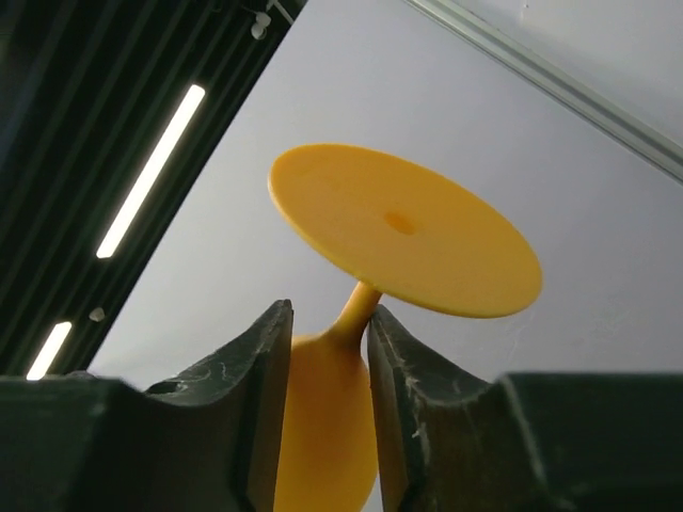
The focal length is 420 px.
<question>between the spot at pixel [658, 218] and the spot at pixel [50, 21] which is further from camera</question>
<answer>The spot at pixel [50, 21]</answer>
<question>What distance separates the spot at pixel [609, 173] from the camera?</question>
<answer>Approximately 61.8 cm</answer>
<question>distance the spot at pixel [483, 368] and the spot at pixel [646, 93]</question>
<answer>Approximately 45.2 cm</answer>
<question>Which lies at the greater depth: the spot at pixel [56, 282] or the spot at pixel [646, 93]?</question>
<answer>The spot at pixel [56, 282]</answer>
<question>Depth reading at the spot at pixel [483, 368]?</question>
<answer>Approximately 70.2 cm</answer>
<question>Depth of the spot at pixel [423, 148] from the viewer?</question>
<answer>Approximately 69.3 cm</answer>
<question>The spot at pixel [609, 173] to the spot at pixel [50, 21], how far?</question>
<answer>Approximately 189.3 cm</answer>
